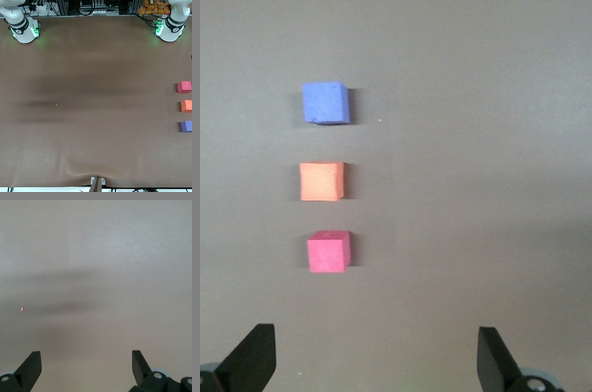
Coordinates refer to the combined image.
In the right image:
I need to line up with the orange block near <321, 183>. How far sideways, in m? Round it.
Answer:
0.11 m to the left to line up with the orange block near <321, 183>.
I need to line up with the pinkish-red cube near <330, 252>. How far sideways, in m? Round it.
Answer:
0.11 m to the left to line up with the pinkish-red cube near <330, 252>.
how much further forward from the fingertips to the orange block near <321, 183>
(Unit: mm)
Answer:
Around 402 mm to go.
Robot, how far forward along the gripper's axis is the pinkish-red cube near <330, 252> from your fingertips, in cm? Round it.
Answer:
About 42 cm, forward only.
